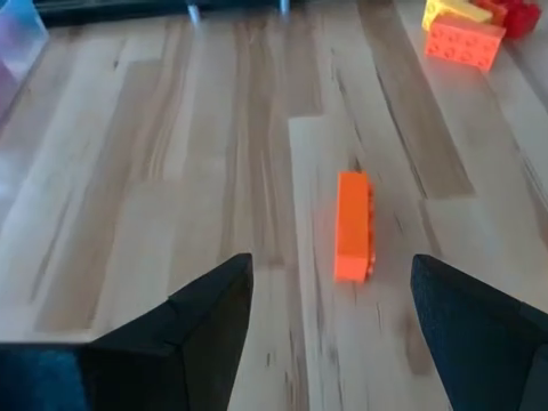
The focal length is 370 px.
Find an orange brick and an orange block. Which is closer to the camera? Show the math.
Orange brick: pixel (497, 21), depth ~ 35.5 cm
Orange block: pixel (354, 218), depth ~ 22.7 cm
Compare the depths: 22.7 < 35.5
Closer to the camera: orange block
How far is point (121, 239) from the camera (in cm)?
26.7
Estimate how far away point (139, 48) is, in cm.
40.7
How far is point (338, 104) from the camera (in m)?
0.334
